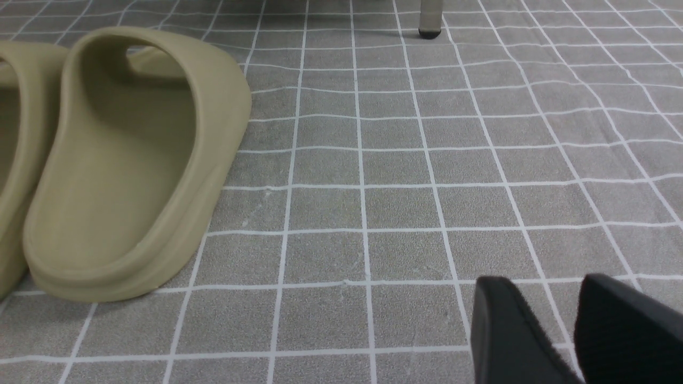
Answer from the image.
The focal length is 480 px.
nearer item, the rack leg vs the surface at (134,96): The surface at (134,96)
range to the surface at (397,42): 18.9 inches
